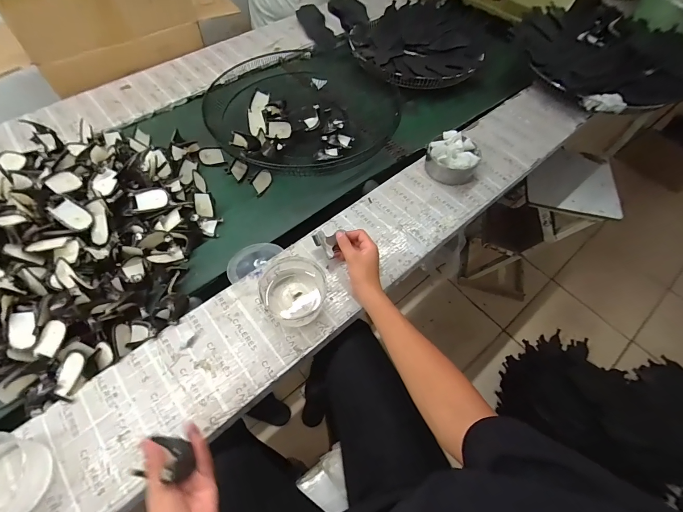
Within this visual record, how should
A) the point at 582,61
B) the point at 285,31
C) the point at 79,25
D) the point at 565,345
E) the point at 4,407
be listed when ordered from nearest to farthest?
the point at 4,407 < the point at 79,25 < the point at 582,61 < the point at 285,31 < the point at 565,345

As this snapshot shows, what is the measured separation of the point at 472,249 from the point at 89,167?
1569 millimetres

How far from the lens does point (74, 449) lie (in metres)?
0.491

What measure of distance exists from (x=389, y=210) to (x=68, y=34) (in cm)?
96.3

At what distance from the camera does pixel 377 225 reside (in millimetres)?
712

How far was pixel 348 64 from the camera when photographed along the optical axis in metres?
1.039

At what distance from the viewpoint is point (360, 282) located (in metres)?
0.580

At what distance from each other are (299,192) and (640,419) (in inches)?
58.66

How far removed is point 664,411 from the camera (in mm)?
1217

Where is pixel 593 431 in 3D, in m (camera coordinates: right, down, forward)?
(0.847, 0.589, 1.105)

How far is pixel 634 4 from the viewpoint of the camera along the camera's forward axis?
1285 mm

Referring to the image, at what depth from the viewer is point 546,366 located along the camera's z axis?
1.301m

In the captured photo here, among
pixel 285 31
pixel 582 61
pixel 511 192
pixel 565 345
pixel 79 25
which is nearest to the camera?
pixel 79 25

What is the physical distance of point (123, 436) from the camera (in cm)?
50.3

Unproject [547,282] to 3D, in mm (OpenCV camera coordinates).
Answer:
(1028, 135, 1641)

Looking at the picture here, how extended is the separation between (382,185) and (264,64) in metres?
0.622

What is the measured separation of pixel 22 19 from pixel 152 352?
912 mm

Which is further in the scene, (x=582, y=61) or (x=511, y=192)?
(x=511, y=192)

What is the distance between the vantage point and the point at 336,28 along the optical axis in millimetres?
1167

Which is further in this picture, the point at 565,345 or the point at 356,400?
the point at 565,345

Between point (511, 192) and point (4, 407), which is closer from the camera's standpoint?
point (4, 407)

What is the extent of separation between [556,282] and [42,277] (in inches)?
76.39

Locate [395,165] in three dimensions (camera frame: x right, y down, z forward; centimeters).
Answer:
(13.6, -22.9, 83.4)
